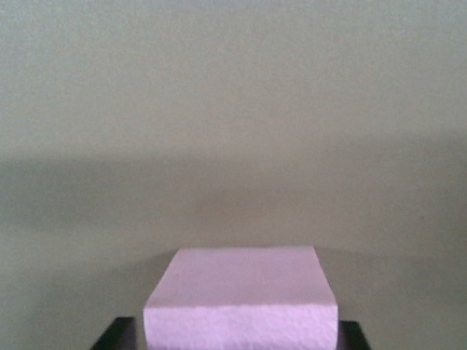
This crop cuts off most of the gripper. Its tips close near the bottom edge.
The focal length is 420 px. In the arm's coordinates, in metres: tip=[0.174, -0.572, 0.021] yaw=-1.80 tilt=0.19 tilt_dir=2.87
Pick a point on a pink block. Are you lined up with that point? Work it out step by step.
Pink block: pixel (242, 319)
Where the gripper would land: (237, 347)
Gap right in the picture ≈ 0.005 m
Gap up in the picture ≈ 0.036 m
Picture right, in the arm's axes = (cos(yaw), sin(yaw)) = (cos(-1.80), sin(-1.80)) = (-0.227, -0.974)
Picture up, in the arm's axes = (-sin(yaw), cos(yaw)) = (0.974, -0.227)
Move = gap right * picture right + gap up * picture up = 0.005 * (-0.227, -0.974) + 0.036 * (0.974, -0.227) = (0.034, -0.013) m
Goal = tip + move = (0.174, -0.572) + (0.034, -0.013) = (0.208, -0.585) m
Length of the move = sqrt(0.034^2 + (-0.013)^2) = 0.036 m
Lined up (within 0.02 m)? 0.036 >= 0.02, so no
